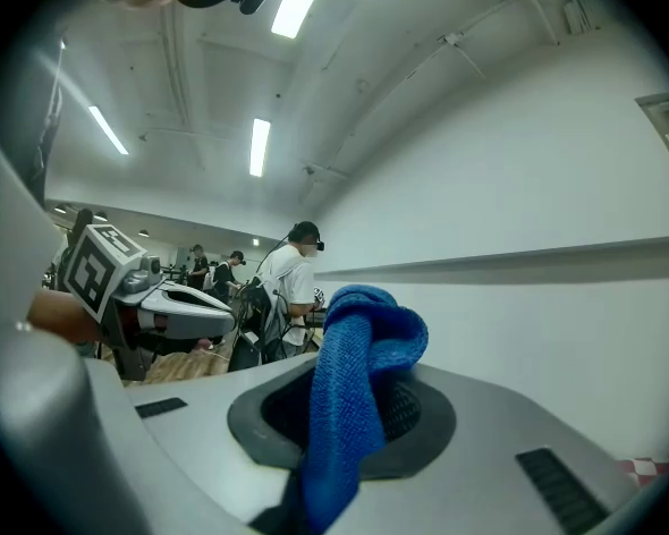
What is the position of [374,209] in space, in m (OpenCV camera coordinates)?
(0.441, -0.647, 1.798)

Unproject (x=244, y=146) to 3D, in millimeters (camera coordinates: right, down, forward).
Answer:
(-1464, -1918, 2246)

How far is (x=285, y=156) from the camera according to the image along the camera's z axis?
2.417 m

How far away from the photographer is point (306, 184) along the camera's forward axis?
10.232ft

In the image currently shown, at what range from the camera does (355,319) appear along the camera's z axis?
9.0cm

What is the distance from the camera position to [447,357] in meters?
0.967

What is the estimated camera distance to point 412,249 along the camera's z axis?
49.43 inches

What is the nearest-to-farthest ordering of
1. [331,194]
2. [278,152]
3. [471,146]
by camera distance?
[471,146], [278,152], [331,194]

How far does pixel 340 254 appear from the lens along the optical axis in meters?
2.412

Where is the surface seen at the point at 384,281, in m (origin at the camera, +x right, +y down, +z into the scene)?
(0.517, 0.147, 1.705)

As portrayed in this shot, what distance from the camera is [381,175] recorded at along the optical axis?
175.9cm

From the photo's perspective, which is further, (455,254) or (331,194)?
(331,194)

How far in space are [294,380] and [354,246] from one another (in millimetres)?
2063

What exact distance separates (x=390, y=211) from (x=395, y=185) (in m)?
0.276

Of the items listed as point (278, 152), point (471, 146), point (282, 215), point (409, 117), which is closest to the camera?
point (471, 146)

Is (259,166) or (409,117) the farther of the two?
(259,166)

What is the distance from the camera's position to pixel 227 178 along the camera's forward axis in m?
3.072

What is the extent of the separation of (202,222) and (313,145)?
2522mm

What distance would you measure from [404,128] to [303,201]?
2.518 metres

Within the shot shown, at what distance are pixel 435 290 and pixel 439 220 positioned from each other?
0.518 metres

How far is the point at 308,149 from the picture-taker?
7.271 feet

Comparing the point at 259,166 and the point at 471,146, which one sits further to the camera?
the point at 259,166

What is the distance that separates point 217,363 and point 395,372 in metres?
2.685
